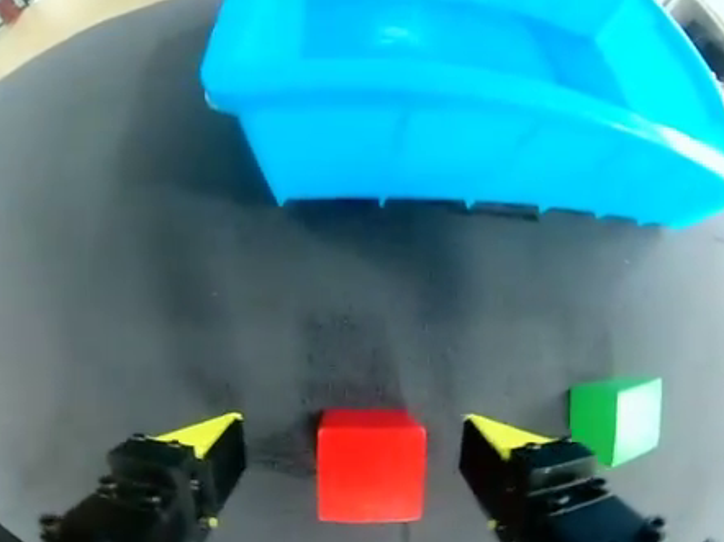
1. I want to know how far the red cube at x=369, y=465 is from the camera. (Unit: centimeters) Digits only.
8.1
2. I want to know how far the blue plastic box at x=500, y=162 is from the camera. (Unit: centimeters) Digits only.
9.5
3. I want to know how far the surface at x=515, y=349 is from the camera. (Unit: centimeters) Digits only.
11.8
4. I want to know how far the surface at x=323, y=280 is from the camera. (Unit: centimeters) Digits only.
12.0
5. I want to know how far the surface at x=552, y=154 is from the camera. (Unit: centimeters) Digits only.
8.6
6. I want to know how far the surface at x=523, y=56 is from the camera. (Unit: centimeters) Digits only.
15.3
